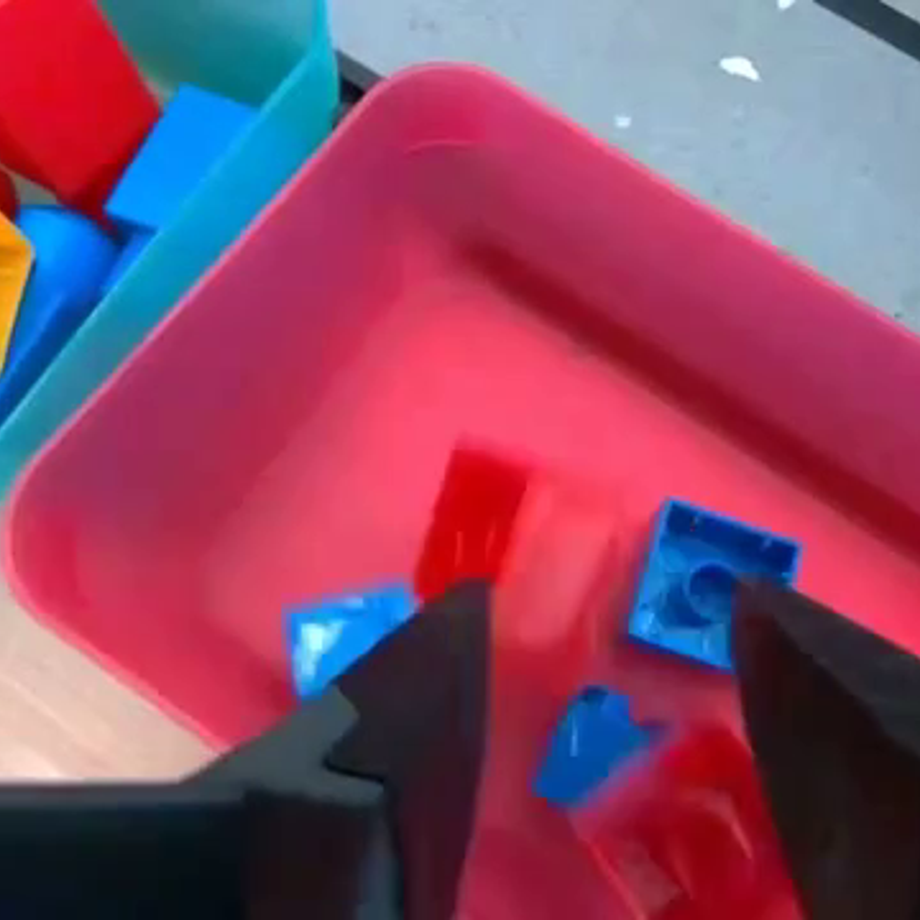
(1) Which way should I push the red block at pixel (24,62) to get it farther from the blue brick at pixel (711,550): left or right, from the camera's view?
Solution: Left
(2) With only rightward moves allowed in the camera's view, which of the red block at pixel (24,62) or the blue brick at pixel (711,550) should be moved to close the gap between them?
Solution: The red block
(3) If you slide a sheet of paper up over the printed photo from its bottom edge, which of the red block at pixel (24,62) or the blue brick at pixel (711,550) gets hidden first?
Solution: The blue brick
